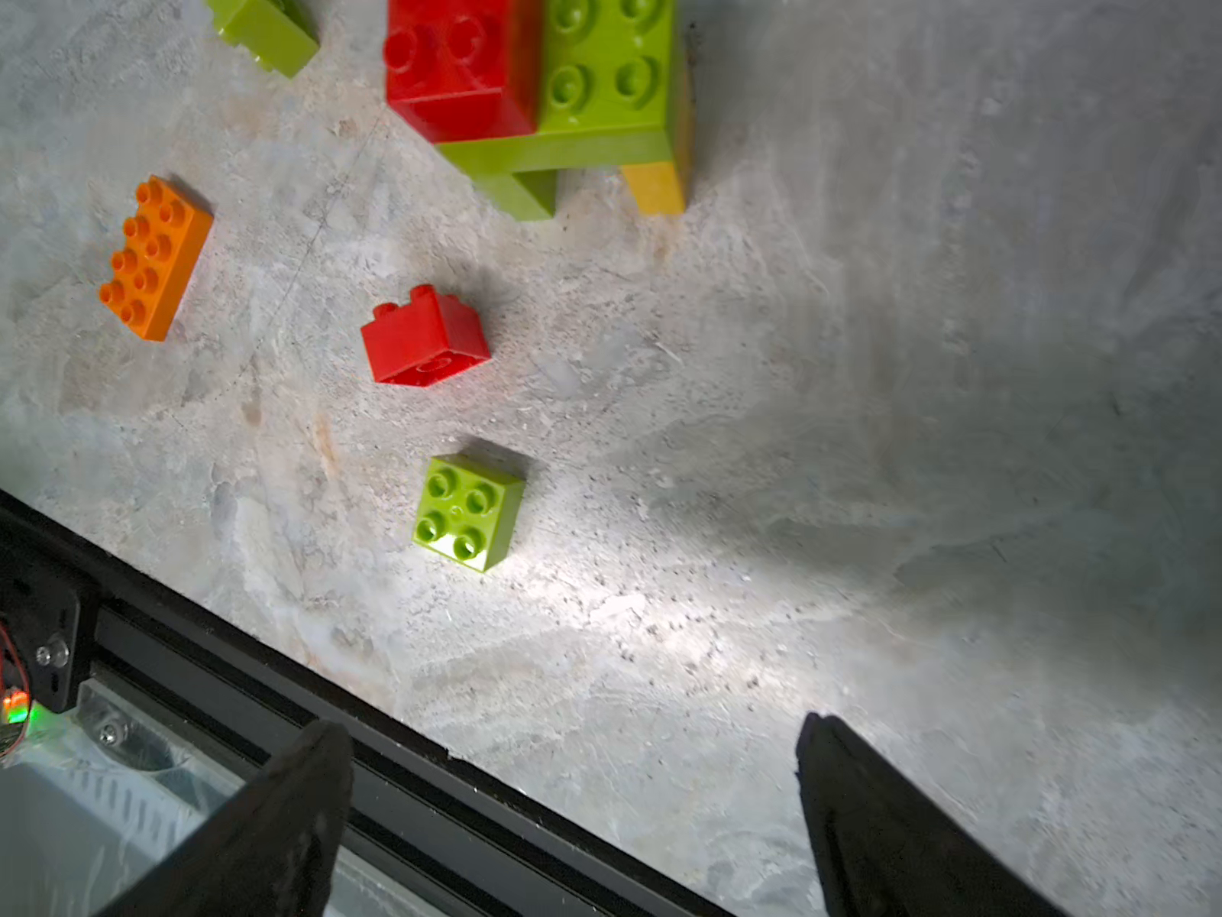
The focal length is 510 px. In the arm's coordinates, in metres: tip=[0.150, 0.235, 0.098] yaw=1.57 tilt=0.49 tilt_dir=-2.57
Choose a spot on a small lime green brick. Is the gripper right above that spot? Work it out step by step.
Small lime green brick: pixel (470, 494)
Where the gripper would land: (640, 586)
Gap right in the image: about -0.058 m
Gap up in the image: about 0.031 m
Image right, in the arm's axes = (cos(yaw), sin(yaw)) = (cos(1.57), sin(1.57)) = (0.001, 1.000)
Image up, in the arm's axes = (-sin(yaw), cos(yaw)) = (-1.000, 0.001)
Move = gap right * image right + gap up * image up = -0.058 * (0.001, 1.000) + 0.031 * (-1.000, 0.001) = (-0.031, -0.058) m
Goal = tip + move = (0.150, 0.235) + (-0.031, -0.058) = (0.119, 0.177) m
Distance to move = sqrt((-0.031)^2 + (-0.058)^2) = 0.066 m
Lined up (within 0.02 m)? 0.066 >= 0.02, so no
